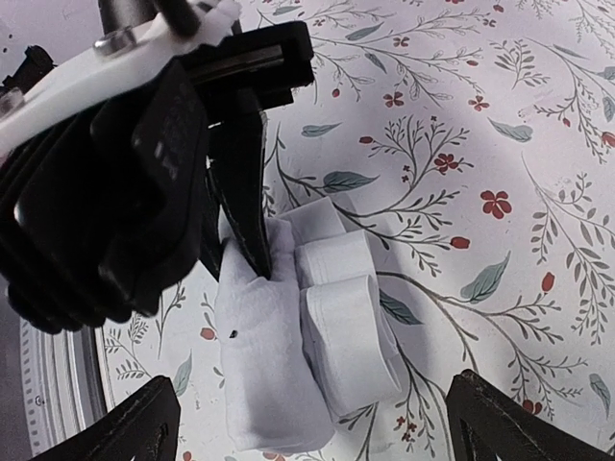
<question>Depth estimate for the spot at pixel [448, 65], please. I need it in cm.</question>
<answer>19 cm.</answer>
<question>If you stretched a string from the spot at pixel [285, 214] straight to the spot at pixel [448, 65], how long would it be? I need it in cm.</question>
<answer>15 cm.</answer>
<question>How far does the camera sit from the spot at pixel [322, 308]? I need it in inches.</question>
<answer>5 in.</answer>
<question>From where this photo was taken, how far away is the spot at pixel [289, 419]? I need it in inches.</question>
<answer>4 in.</answer>
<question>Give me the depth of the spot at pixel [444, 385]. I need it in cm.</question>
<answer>13 cm.</answer>
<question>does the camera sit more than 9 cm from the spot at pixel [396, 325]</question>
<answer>Yep.</answer>
